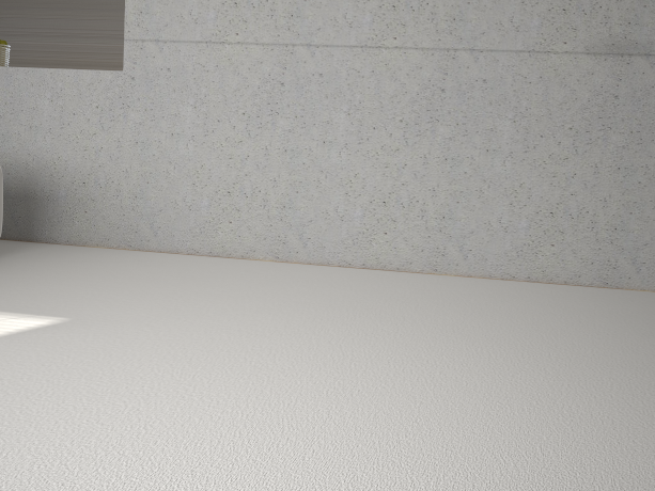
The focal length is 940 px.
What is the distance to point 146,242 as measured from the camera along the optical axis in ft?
17.7

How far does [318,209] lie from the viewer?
16.8 feet

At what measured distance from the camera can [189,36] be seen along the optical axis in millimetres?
5181

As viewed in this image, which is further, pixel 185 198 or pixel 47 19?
pixel 47 19

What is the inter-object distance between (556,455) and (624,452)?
0.19 m

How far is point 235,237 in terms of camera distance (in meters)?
5.26

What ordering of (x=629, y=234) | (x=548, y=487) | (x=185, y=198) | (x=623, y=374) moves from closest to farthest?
(x=548, y=487) < (x=623, y=374) < (x=629, y=234) < (x=185, y=198)

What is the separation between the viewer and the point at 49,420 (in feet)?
8.10

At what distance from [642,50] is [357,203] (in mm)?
1656

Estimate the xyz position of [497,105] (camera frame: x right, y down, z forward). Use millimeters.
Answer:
(880, -727, 4836)

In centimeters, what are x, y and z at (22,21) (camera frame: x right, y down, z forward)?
(-320, -235, 987)

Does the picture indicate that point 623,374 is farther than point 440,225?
No

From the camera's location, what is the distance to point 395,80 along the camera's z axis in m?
4.94

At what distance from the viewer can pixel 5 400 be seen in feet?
8.57

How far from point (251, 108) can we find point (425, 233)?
3.84 feet

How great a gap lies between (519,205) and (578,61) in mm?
792

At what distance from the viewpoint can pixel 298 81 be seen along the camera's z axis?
16.6ft

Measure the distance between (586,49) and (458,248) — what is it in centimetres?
121

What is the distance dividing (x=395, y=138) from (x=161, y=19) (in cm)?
148

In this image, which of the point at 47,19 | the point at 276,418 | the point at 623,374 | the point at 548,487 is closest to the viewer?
the point at 548,487

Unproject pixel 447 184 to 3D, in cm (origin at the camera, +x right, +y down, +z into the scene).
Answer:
(63, -32, 495)

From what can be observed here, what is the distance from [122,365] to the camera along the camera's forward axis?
3.01 m

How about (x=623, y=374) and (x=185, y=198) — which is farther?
(x=185, y=198)
